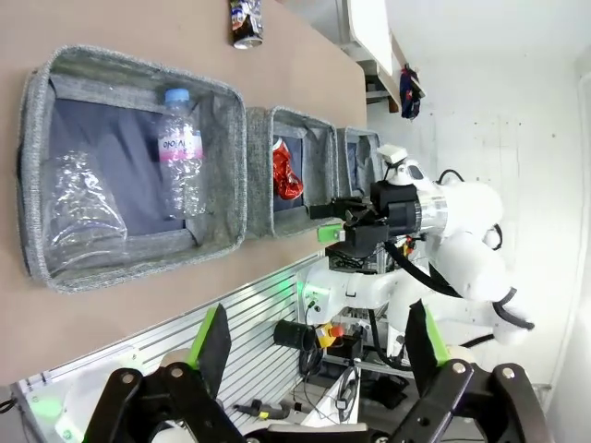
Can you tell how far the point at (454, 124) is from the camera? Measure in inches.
130.8 inches

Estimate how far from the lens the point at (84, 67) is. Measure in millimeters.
269 millimeters

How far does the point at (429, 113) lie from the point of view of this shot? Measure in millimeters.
3438 millimeters

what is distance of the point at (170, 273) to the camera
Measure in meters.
0.449 meters

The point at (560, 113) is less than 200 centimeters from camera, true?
nope

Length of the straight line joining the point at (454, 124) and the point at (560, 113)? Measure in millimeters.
1282 millimeters

